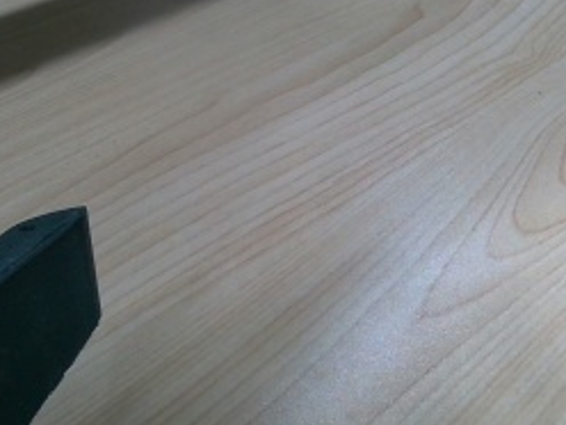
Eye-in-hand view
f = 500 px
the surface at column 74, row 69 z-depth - 17 cm
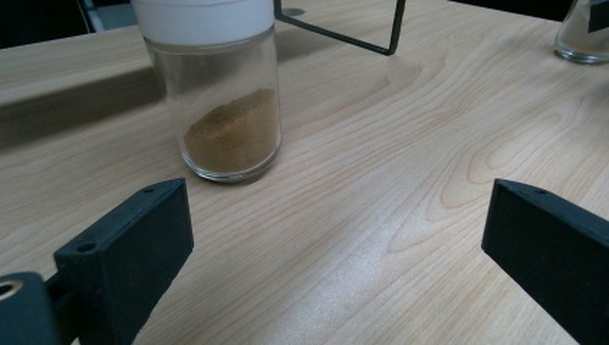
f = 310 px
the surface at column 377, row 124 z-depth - 16 cm
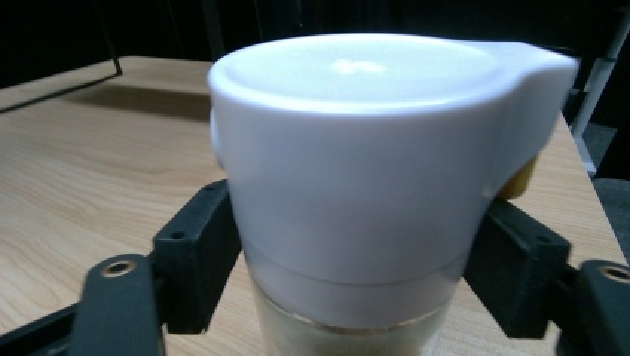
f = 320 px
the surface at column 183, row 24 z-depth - 108 cm
